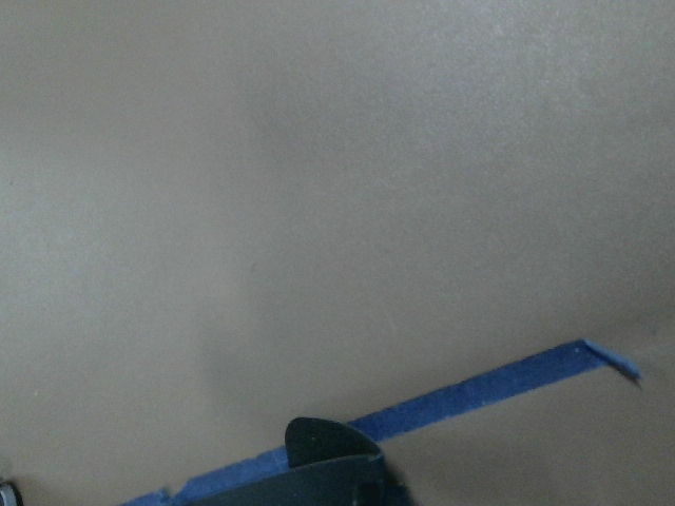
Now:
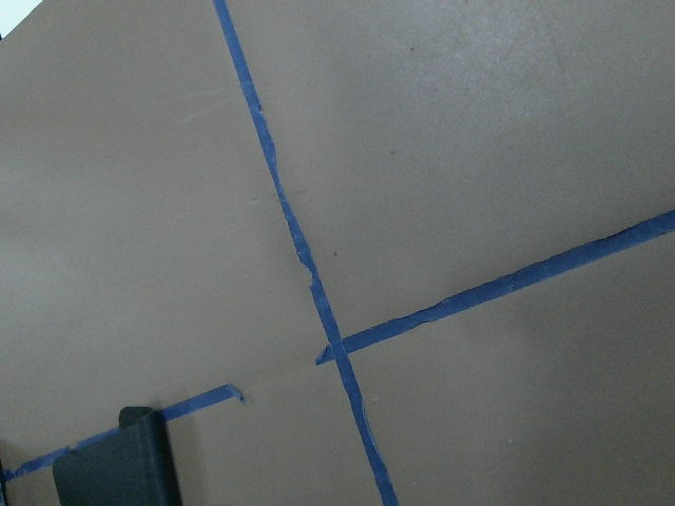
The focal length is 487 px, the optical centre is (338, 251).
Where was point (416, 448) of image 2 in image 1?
out of view
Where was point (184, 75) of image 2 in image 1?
out of view
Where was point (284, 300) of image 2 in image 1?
out of view
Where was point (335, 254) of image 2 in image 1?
out of view
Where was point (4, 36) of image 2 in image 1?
out of view
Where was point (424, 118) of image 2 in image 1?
out of view
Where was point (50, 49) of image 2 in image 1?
out of view
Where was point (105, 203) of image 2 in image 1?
[232, 35]
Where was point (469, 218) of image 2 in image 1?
out of view
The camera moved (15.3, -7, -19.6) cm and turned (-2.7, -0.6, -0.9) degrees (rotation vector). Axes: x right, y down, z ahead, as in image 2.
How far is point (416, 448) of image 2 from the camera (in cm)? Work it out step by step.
Match in image 1: out of view, so can't triangulate
Depth by eye: about 29.4 cm
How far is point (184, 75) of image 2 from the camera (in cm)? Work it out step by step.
Match in image 1: out of view, so can't triangulate
Depth by eye: about 38.6 cm
